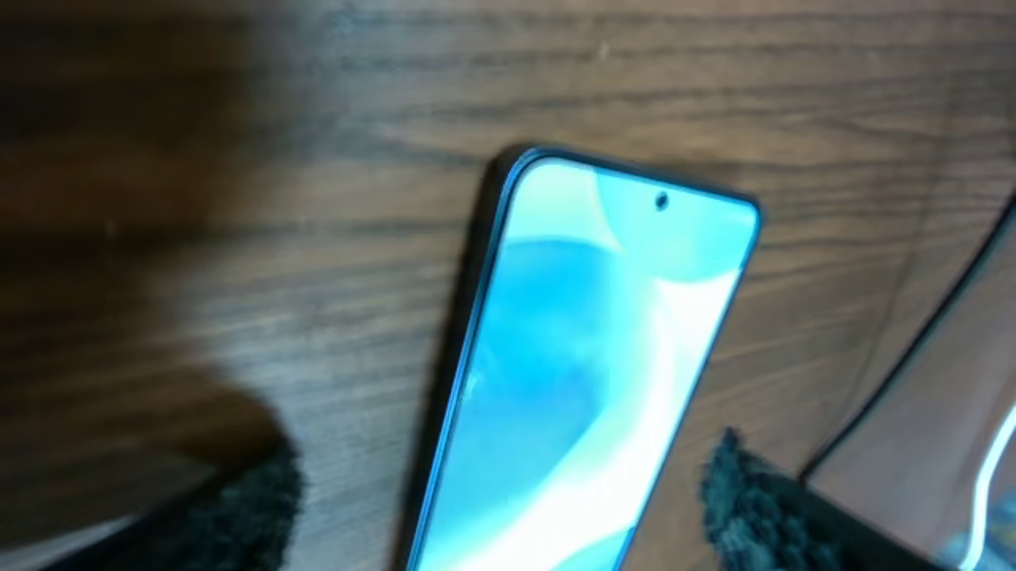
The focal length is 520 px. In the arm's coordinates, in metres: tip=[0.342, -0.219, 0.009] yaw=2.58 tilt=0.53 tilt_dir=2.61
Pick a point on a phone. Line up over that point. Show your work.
Phone: at (605, 268)
Going straight down, the gripper lands at: (471, 425)
Offset right in the picture ≈ 0.031 m
Offset up in the picture ≈ 0.029 m
Picture right, in the arm's axes = (cos(yaw), sin(yaw)) = (cos(2.58), sin(2.58)) = (-0.846, 0.533)
Picture up, in the arm's axes = (-sin(yaw), cos(yaw)) = (-0.533, -0.846)
Move = offset right * picture right + offset up * picture up = 0.031 * (-0.846, 0.533) + 0.029 * (-0.533, -0.846) = (-0.042, -0.008) m
Target = tip + move = (0.342, -0.219) + (-0.042, -0.008) = (0.300, -0.227) m
Distance to move = sqrt((-0.042)^2 + (-0.008)^2) = 0.043 m
Lined up to begin with (within 0.02 m)? 0.043 >= 0.02, so no
